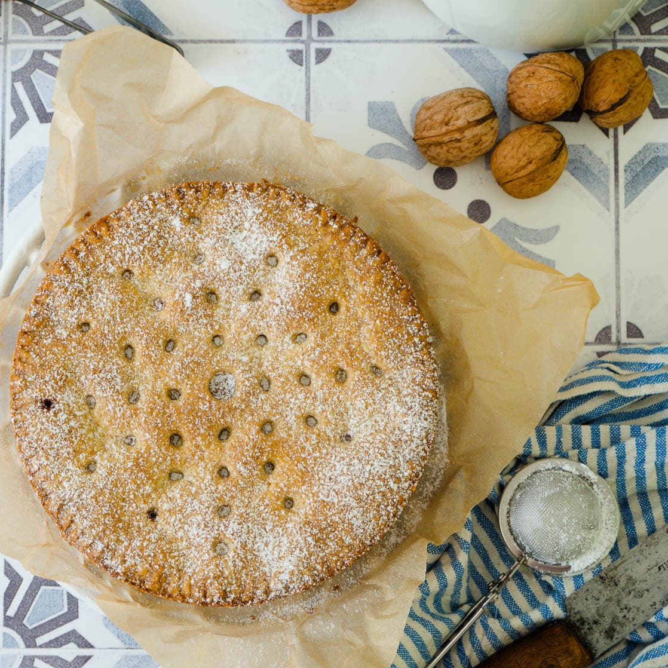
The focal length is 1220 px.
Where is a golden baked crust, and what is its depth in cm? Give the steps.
Position in the image: (215, 432)
Edges: (14, 418), (434, 368)
Size in pixels = sqrt((434 - 14)**2 + (418 - 368)**2) = 423 px
Actual size ~ 19.7 cm
Depth = focal length * actual size / size in pixels = 1220 * 19.7 / 423 = 56.8 cm
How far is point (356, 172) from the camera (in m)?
0.580
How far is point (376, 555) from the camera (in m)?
0.589
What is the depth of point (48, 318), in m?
0.574
